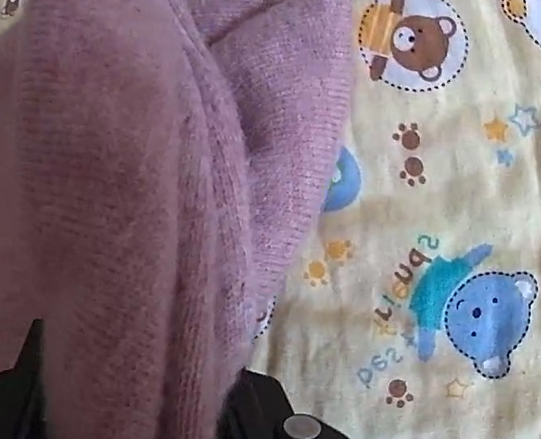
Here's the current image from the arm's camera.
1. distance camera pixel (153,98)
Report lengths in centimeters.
8.3
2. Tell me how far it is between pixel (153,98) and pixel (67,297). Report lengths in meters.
0.038
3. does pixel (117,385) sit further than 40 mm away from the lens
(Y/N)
Y
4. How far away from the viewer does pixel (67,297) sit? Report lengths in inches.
3.0
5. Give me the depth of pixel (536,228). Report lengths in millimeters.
114
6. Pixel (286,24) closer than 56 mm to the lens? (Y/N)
N
